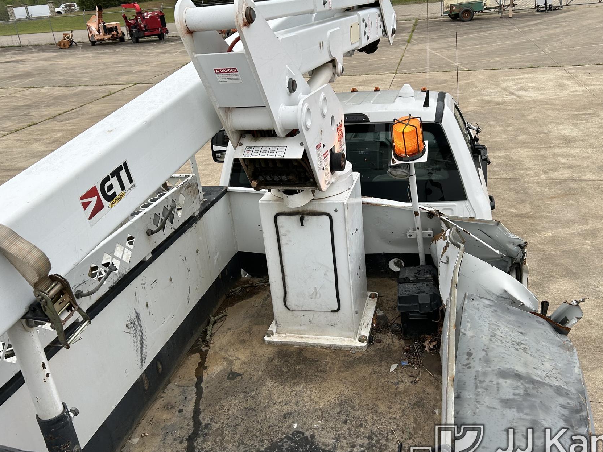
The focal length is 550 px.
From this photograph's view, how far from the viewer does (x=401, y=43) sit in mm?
21477

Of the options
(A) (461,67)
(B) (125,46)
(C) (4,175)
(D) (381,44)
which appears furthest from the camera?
(B) (125,46)

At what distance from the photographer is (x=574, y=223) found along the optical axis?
20.6 feet

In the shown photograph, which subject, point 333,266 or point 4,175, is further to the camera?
point 4,175

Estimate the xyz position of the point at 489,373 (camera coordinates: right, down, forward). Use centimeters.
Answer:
(98, 77, 281)

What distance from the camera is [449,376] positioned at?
8.13 feet

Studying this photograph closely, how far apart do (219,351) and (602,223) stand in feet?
15.2

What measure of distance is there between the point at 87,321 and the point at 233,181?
3.10m

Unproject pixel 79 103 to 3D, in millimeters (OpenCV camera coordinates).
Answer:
(-6700, -3694, 16703)

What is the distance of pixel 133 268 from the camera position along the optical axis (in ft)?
12.0

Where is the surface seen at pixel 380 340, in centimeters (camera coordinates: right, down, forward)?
(62, 90, 425)

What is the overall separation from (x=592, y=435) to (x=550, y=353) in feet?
1.98

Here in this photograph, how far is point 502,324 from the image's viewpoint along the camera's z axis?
318cm

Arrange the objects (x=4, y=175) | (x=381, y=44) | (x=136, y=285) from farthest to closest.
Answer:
(x=381, y=44)
(x=4, y=175)
(x=136, y=285)

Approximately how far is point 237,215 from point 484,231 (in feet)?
7.22

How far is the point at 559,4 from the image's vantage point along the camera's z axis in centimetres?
2735

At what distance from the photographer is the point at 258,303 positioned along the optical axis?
4919 mm

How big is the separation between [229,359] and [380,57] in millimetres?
16663

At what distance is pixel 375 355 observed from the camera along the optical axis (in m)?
4.09

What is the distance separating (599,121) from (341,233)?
831 centimetres

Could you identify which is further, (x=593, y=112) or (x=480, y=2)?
(x=480, y=2)

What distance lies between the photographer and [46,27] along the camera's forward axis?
149 ft

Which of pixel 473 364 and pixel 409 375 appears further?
pixel 409 375
